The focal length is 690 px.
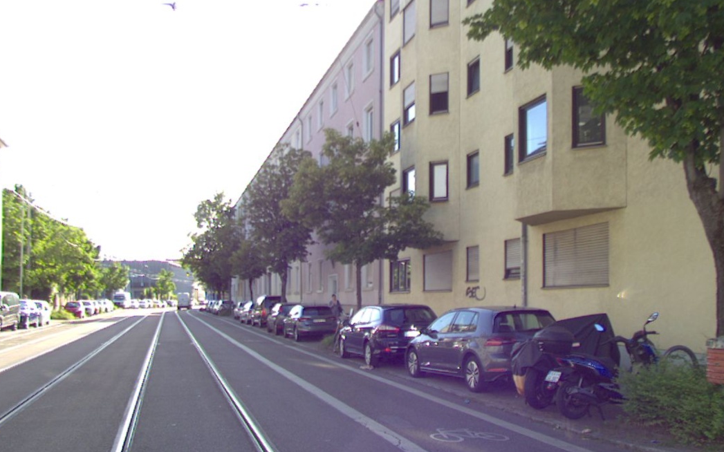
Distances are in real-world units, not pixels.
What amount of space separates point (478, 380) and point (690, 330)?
3772mm

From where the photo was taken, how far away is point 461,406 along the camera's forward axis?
1058 centimetres

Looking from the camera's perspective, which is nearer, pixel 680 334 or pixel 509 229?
pixel 680 334

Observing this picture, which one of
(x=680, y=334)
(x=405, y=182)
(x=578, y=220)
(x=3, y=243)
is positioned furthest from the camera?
(x=3, y=243)

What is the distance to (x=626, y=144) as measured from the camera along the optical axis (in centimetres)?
1391

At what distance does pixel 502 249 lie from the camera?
18.7 m

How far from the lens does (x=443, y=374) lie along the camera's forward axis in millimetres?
12987

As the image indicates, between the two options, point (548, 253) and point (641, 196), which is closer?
point (641, 196)

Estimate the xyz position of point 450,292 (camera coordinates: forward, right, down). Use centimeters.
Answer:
(2174, 277, 205)

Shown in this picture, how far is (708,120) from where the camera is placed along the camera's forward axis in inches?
297

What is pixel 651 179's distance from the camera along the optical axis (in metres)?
13.2

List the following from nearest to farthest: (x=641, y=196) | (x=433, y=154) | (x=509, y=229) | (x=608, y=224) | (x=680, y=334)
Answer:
(x=680, y=334) → (x=641, y=196) → (x=608, y=224) → (x=509, y=229) → (x=433, y=154)

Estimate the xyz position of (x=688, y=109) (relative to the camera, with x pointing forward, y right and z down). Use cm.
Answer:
(786, 354, -121)

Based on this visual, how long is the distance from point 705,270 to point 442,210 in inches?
414

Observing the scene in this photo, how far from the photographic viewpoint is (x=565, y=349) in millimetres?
8623

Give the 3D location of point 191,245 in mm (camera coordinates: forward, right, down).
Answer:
(79090, -19808, 2179)

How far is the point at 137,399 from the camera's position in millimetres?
10471

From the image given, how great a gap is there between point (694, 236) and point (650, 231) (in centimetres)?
107

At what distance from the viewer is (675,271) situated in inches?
490

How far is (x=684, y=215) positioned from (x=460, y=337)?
4.35 m

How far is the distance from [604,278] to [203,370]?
891 centimetres

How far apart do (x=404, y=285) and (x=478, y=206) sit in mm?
6933
